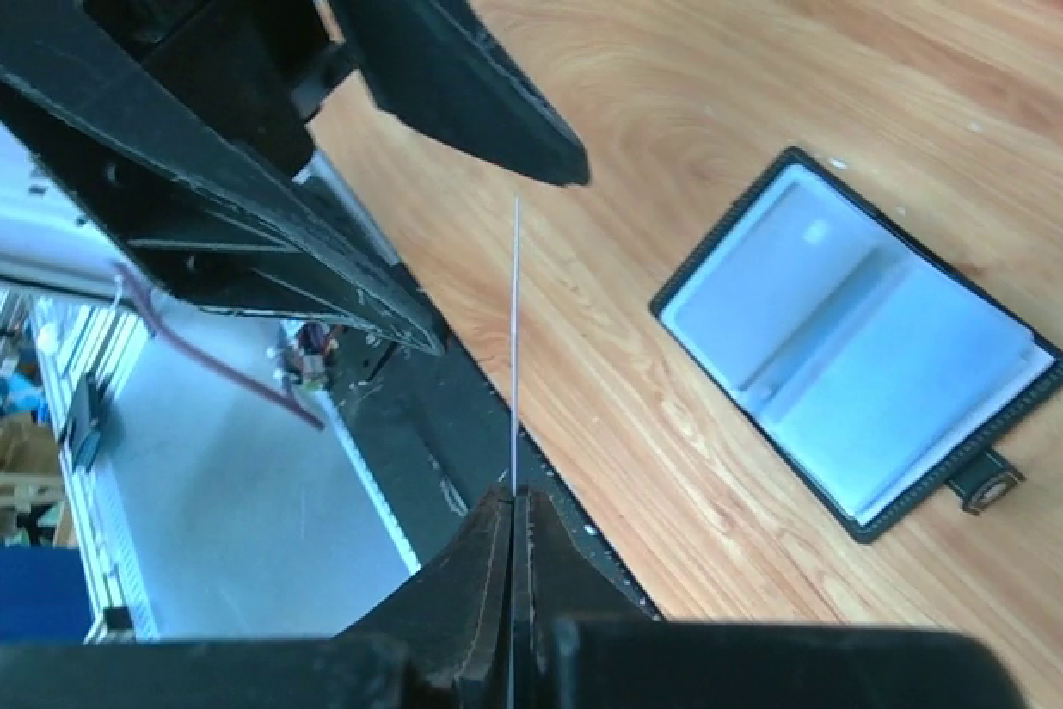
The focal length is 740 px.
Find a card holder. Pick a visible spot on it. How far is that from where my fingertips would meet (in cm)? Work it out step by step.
Where the fingertips would meet: pixel (482, 498), depth ≈ 14.9 cm
Card holder: pixel (871, 360), depth ≈ 30.7 cm
Ahead = object depth - fingertip depth = 30.7 - 14.9 = 15.8 cm
Right of the fingertips ≈ 15.6 cm
Down from the fingertips ≈ -3.8 cm
Total distance = √(ahead² + right² + down²) = √(15.8² + 15.6² + (-3.8)²) = 22.5 cm
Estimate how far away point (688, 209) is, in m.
0.384
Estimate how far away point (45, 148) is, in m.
0.151
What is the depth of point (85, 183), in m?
0.160
